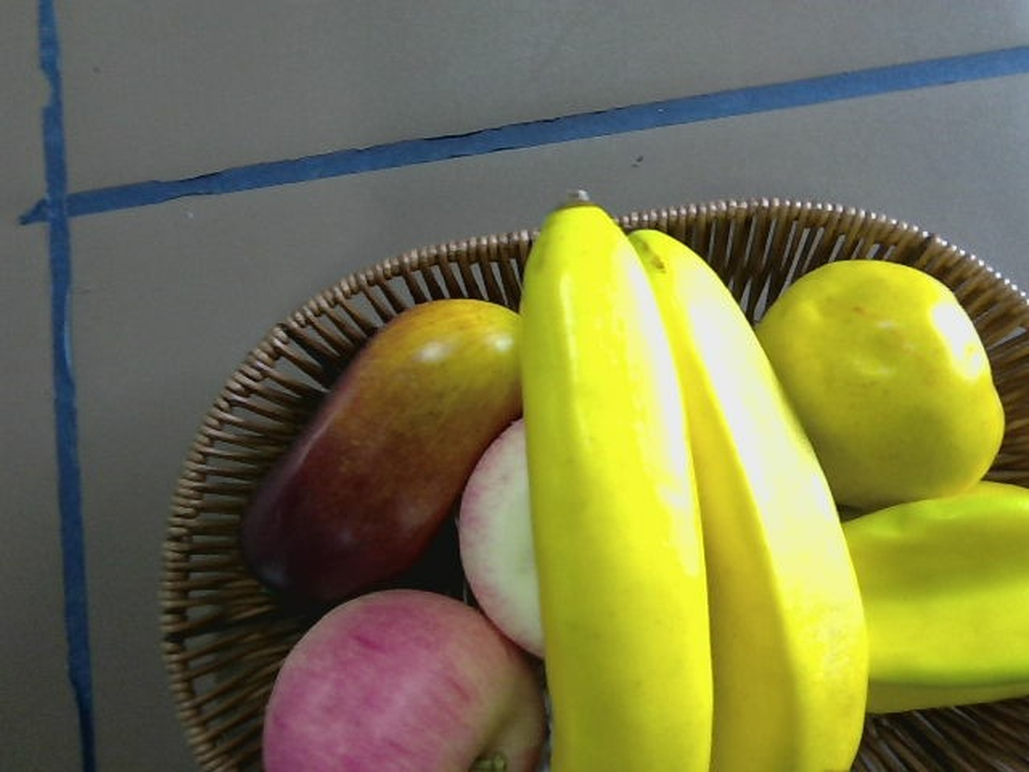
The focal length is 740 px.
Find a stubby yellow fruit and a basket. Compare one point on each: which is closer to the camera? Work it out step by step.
Stubby yellow fruit: pixel (877, 377), depth: about 19.8 cm
Basket: pixel (227, 483), depth: about 26.3 cm
Depths: 19.8 < 26.3
Answer: stubby yellow fruit
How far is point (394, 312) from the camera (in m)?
0.264
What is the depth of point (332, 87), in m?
0.306
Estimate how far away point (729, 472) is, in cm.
18.4
